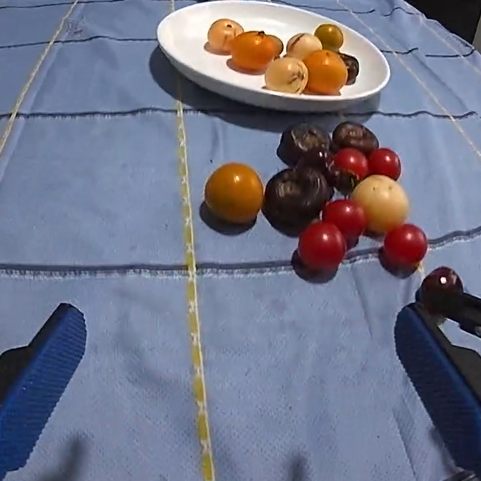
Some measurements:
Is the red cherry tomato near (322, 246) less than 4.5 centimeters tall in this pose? Yes.
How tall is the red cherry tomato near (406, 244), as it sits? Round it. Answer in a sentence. In this pose, the height of the red cherry tomato near (406, 244) is 2 centimeters.
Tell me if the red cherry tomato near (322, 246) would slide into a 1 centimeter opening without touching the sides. No.
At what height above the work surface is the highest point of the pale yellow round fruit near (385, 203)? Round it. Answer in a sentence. The top of the pale yellow round fruit near (385, 203) is 3 centimeters above the work surface.
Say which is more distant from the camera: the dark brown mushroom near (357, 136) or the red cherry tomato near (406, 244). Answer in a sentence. Between the dark brown mushroom near (357, 136) and the red cherry tomato near (406, 244), the more distant from the lens is the dark brown mushroom.
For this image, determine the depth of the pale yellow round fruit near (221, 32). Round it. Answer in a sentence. The camera is separated from the pale yellow round fruit near (221, 32) by 41 centimeters.
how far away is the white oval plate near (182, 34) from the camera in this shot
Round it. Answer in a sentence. The white oval plate near (182, 34) appears at a camera distance of 42 centimeters.
